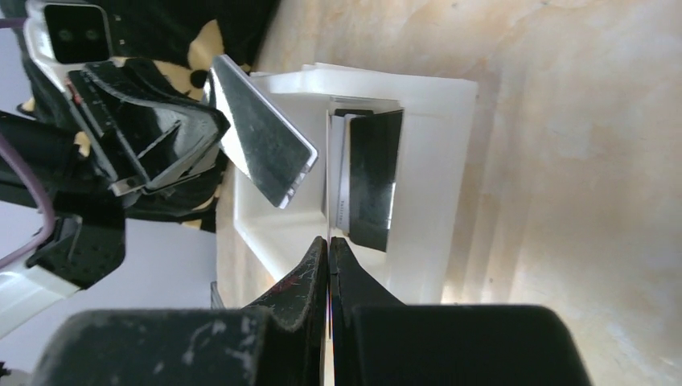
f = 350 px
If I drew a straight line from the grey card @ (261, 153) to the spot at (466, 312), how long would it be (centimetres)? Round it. 19
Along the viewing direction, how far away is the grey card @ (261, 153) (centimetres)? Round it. 21
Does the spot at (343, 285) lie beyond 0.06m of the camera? yes
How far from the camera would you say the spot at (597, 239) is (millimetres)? 130
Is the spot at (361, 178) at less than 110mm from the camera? no
